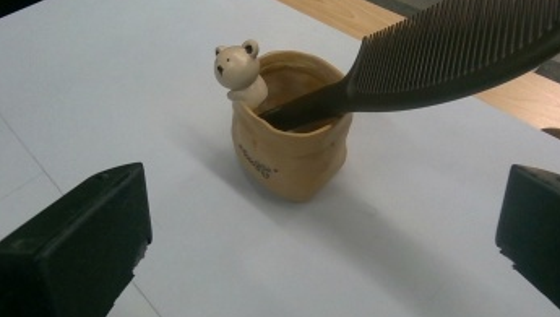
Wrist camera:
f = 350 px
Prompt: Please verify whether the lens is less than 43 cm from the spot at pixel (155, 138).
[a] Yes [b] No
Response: [a]

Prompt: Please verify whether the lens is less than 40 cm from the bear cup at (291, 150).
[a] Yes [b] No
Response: [a]

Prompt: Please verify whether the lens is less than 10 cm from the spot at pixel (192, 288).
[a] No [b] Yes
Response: [a]

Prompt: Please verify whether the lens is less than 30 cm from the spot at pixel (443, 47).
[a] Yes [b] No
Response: [a]

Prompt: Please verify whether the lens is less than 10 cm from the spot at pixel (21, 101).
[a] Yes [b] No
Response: [b]

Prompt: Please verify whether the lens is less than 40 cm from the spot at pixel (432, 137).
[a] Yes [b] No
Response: [a]

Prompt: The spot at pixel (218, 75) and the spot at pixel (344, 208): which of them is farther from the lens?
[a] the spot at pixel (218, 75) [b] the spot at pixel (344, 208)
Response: [b]

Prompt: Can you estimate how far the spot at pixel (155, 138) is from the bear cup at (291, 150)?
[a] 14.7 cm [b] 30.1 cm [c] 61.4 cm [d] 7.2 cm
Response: [a]

